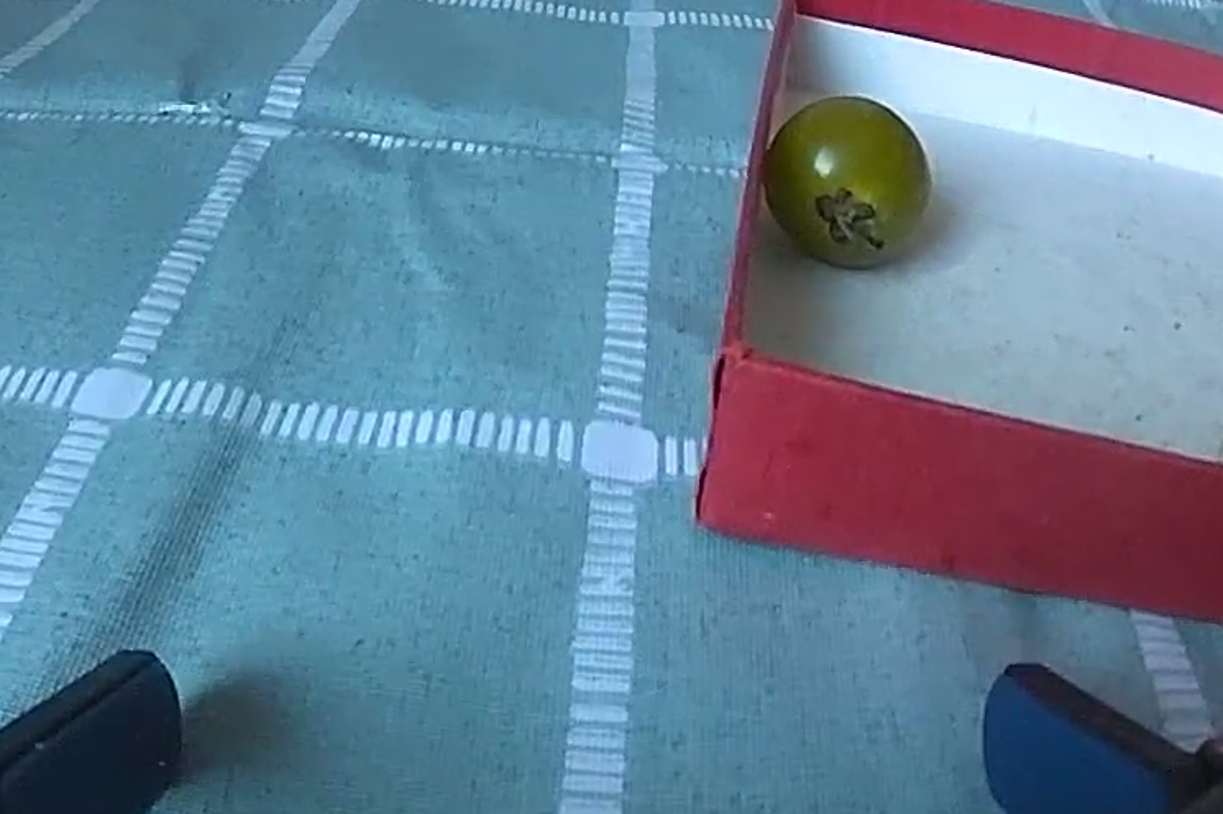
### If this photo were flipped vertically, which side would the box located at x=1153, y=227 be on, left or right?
right

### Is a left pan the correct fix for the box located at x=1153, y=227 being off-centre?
no

